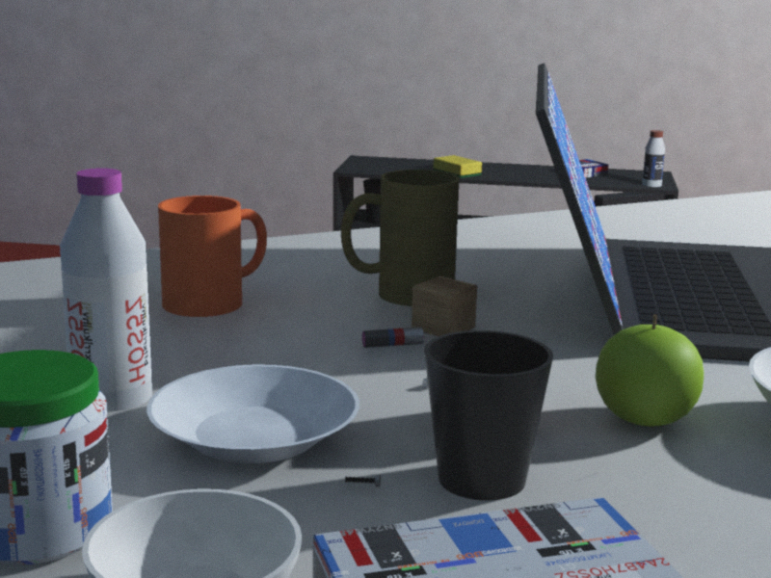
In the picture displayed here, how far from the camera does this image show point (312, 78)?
4308mm

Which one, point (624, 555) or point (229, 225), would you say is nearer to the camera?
point (624, 555)

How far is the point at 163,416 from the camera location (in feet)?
2.503

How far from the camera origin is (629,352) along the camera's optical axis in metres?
0.782

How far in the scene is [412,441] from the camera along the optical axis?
2.546 ft

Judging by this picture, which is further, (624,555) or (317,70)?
(317,70)

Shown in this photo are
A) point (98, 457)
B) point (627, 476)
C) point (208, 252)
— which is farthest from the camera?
point (208, 252)

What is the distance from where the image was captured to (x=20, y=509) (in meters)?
0.602

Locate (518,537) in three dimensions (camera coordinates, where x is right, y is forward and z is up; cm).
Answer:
(6.2, 53.9, -11.7)

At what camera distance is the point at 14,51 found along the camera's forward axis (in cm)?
446.0

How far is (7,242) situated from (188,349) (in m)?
4.023

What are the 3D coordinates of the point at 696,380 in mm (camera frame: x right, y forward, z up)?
(213, 782, -63)

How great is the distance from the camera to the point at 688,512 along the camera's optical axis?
2.263 ft

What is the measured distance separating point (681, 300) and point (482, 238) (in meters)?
0.300

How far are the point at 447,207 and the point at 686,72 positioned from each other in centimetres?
329.8

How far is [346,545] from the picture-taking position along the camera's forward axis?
528mm

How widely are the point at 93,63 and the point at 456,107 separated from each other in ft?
4.648

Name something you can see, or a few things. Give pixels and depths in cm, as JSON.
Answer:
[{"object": "plate", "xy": [252, 411], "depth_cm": 80.8}, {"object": "mug", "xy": [204, 254], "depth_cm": 99.6}]
